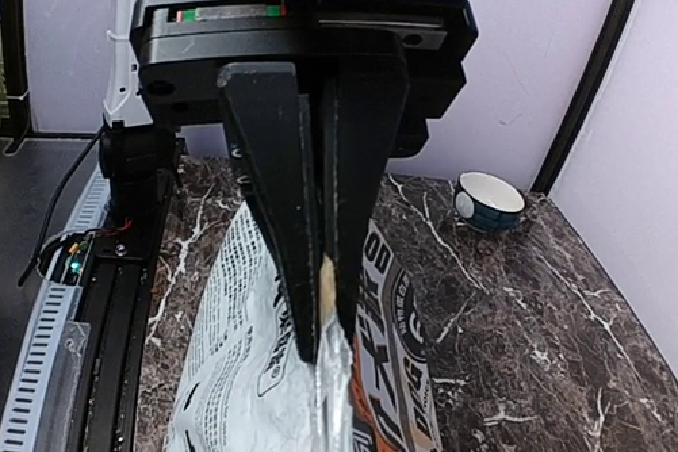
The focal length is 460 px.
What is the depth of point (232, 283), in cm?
24.4
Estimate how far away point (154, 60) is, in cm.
10.3
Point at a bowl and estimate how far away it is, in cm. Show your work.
Position in the image: (487, 202)
Edge pixels: (456, 188), (519, 220)
Size in pixels = sqrt((519 - 456)^2 + (220 - 188)^2) = 71 px
Real size ≈ 10.9 cm
Depth = focal length * real size / size in pixels = 460 * 10.9 / 71 = 70.6 cm
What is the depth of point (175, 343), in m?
0.441
